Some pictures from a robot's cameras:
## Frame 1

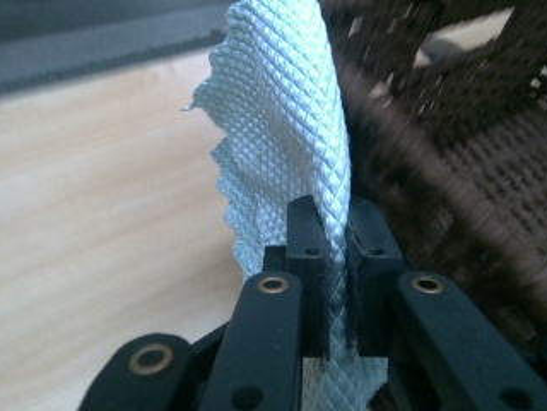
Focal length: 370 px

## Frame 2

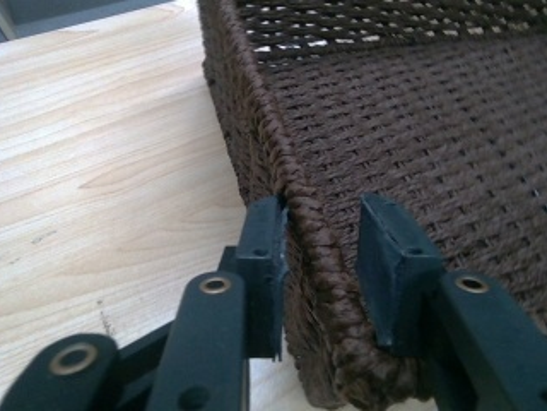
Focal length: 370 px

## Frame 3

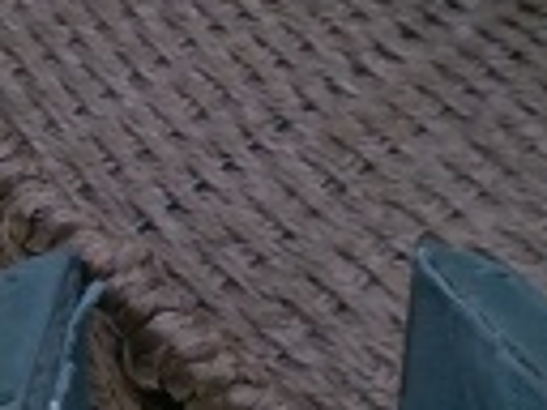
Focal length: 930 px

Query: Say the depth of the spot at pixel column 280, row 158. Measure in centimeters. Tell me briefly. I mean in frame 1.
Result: Depth: 13.0 cm.
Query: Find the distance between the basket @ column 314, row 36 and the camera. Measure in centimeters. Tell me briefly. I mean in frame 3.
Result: Looks like 30.3 cm.
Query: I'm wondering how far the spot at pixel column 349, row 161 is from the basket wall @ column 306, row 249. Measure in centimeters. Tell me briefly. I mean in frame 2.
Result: It comes to 15.4 cm.
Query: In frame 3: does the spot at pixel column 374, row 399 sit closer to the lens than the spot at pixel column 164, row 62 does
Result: yes
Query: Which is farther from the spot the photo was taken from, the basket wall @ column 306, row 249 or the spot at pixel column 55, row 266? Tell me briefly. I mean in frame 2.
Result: My answer is the spot at pixel column 55, row 266.
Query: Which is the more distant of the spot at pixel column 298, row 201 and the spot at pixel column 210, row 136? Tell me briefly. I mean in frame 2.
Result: I think the spot at pixel column 210, row 136.
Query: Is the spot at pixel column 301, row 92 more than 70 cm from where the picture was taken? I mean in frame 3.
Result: no
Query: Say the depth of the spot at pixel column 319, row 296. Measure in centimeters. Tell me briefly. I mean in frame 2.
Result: The spot at pixel column 319, row 296 sits about 8.9 cm away.
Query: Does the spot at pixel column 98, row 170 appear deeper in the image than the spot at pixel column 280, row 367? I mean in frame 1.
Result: yes
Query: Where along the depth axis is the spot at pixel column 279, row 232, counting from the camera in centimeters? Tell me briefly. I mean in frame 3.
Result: Approximately 25.1 cm.
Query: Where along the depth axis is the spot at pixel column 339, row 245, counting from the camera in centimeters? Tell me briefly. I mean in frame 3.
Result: Depth: 25.0 cm.
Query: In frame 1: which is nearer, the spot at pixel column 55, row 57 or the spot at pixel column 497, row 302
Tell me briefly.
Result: The spot at pixel column 497, row 302 is closest.
